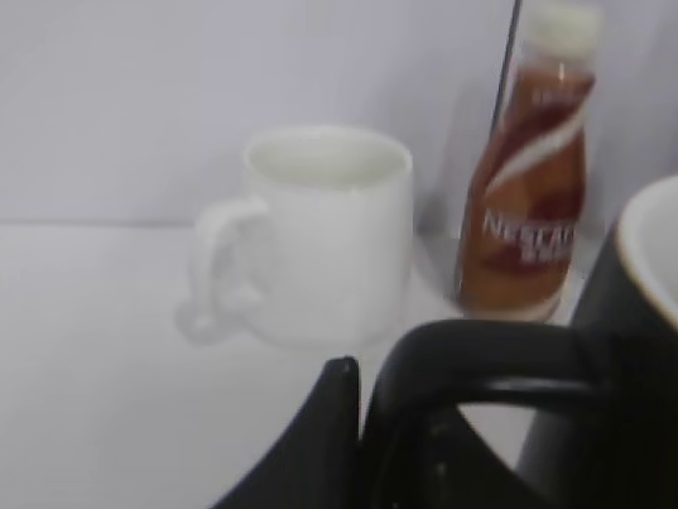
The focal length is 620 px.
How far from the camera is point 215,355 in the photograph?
29.3 cm

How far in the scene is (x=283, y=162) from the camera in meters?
0.318

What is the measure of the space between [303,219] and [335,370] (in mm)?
160

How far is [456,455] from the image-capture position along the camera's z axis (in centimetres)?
8.3

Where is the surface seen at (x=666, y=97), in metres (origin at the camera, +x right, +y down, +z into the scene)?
(0.202, -0.097, 0.377)

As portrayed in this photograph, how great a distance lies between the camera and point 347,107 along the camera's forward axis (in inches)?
14.58

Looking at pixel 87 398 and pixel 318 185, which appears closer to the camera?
pixel 87 398

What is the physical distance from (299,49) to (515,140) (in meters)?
0.140

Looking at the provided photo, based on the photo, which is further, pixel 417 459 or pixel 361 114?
pixel 361 114

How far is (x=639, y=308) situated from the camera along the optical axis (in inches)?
3.03

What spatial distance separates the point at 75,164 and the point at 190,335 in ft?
0.481

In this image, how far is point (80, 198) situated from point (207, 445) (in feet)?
0.691

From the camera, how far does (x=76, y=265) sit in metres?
0.355

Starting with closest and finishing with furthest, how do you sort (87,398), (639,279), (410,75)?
1. (639,279)
2. (87,398)
3. (410,75)

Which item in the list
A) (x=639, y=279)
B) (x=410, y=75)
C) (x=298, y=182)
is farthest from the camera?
(x=410, y=75)

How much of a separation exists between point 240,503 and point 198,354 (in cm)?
22.8

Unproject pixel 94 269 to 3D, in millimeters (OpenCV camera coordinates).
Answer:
(-136, 8, 354)

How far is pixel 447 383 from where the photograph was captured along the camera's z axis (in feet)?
0.270

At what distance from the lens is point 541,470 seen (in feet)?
0.324

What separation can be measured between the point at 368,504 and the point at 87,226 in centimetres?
34.7

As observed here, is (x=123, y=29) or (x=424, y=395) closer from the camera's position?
(x=424, y=395)

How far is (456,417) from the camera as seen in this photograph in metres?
0.092

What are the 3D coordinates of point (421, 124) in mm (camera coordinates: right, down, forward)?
(50, -80, 378)
